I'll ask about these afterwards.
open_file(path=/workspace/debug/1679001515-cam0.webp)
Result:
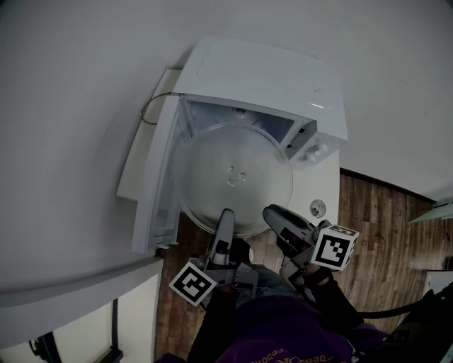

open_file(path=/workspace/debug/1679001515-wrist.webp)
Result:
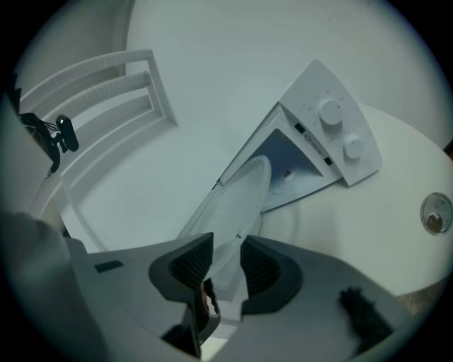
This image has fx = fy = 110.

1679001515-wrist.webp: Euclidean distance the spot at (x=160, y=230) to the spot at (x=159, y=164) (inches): 15.3
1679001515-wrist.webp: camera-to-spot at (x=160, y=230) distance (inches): 17.6
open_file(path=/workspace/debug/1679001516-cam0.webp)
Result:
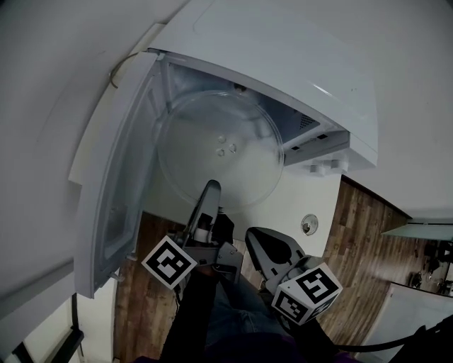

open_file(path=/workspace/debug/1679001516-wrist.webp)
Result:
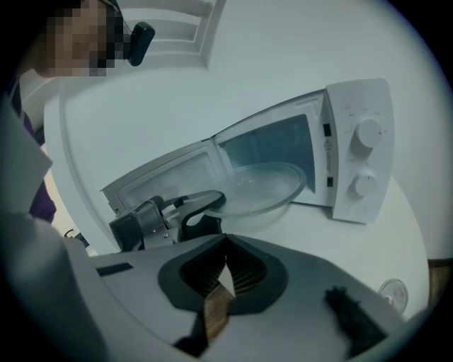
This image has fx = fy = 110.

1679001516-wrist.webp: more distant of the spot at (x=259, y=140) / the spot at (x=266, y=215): spot at (x=259, y=140)
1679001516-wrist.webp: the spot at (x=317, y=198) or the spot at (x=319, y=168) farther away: spot at (x=317, y=198)
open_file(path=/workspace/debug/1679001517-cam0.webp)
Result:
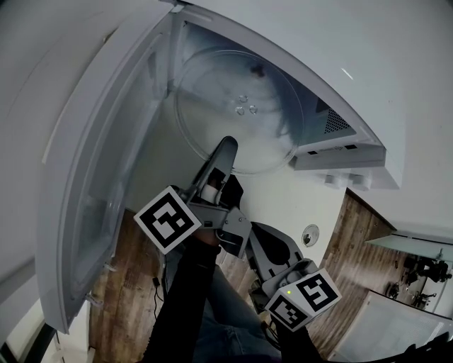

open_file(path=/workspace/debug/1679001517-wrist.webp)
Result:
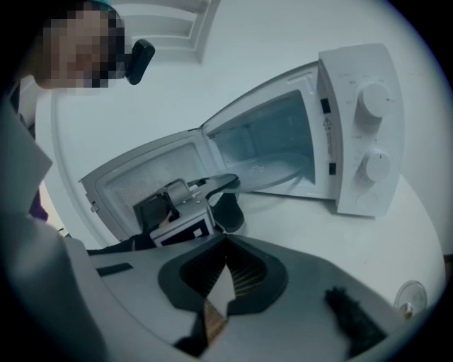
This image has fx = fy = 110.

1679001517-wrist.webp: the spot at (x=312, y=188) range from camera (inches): 7.2
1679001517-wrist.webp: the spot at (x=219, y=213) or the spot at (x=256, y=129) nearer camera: spot at (x=219, y=213)
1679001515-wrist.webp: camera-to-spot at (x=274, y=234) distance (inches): 12.7
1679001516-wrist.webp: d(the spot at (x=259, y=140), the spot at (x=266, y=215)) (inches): 14.7
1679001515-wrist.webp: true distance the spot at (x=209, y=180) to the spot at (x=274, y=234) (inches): 19.7
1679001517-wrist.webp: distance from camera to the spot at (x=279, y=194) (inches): 9.7
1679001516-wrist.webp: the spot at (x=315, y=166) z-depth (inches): 7.1
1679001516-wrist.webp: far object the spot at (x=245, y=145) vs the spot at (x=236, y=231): spot at (x=245, y=145)
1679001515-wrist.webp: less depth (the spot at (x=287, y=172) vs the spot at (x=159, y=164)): spot at (x=287, y=172)
